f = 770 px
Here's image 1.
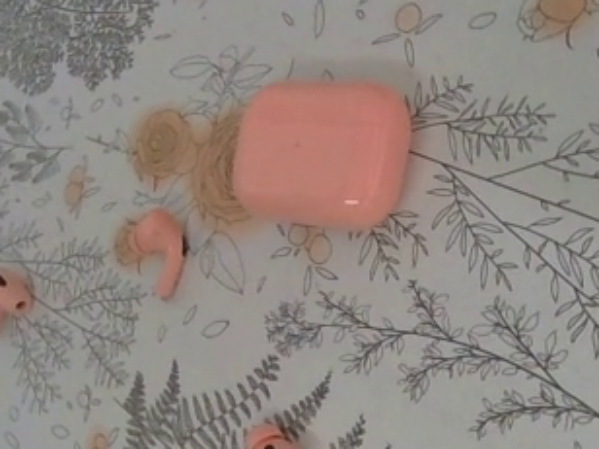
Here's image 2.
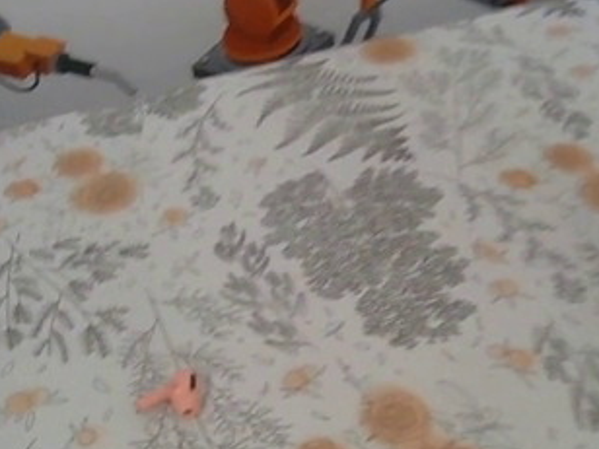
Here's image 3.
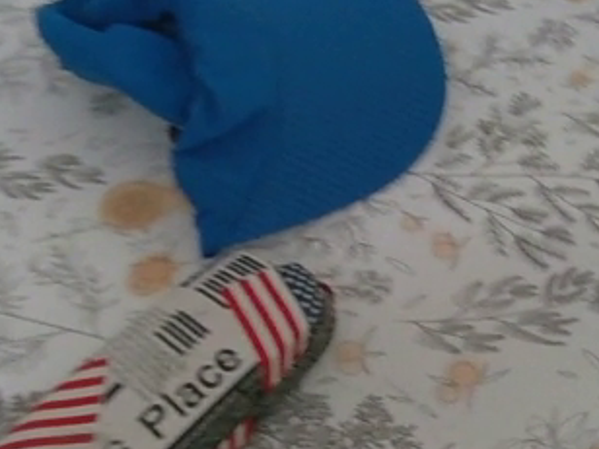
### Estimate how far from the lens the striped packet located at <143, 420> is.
262 millimeters

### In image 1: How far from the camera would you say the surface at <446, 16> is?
236 millimeters

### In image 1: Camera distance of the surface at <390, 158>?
222 millimeters

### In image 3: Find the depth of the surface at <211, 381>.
270 millimeters

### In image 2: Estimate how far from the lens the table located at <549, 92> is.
528 millimeters

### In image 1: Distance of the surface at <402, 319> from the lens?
226 millimeters

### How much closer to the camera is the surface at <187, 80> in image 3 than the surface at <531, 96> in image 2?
181 millimeters

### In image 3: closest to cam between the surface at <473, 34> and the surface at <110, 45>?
the surface at <110, 45>

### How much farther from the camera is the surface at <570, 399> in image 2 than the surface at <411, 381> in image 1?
116 millimeters

